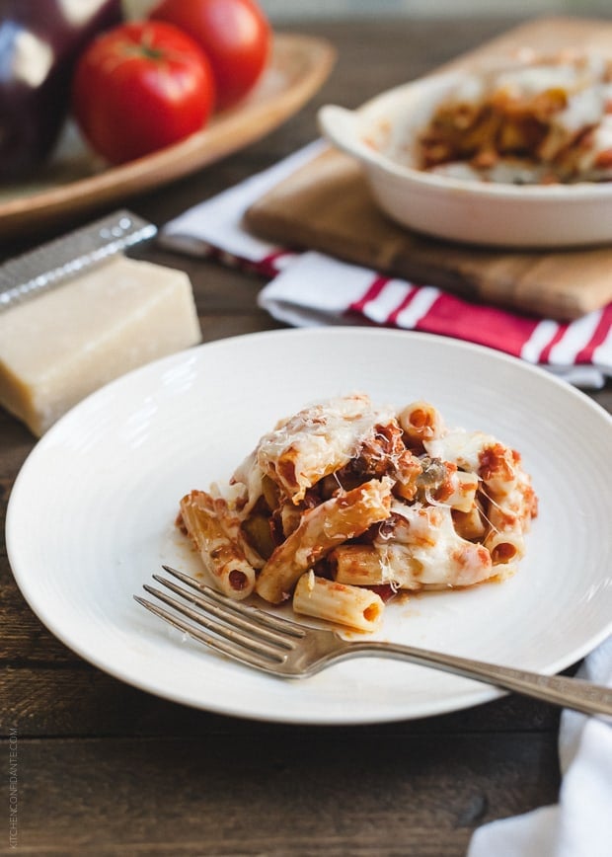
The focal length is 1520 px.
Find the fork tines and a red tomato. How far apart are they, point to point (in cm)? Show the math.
Fork tines: pixel (223, 621), depth ≈ 49.6 cm
Red tomato: pixel (141, 90), depth ≈ 83.9 cm
Offset in the image plane ≈ 25.7 cm
Depth offset = 83.9 - 49.6 = 34.3 cm
Distance = √(offset in the image plane² + depth offset²) = √(25.7² + 34.3²) = 42.9 cm
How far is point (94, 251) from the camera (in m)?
0.705
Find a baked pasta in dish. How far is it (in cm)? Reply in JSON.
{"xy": [363, 509], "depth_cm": 49.9}
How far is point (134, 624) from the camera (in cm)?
49.9
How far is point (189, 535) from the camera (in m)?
0.541
